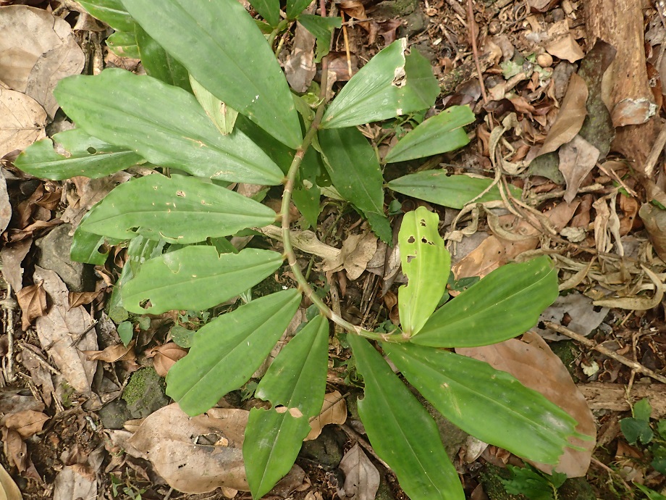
1. Quick question, how long is the elongated green leaf located at (161,126)?
0.174 m
2. How long is the small rock located at (62,259) at its longest point?
0.071 m
3. Along the viewing direction, how far away is the elongated green leaf located at (161,126)?
0.364 m
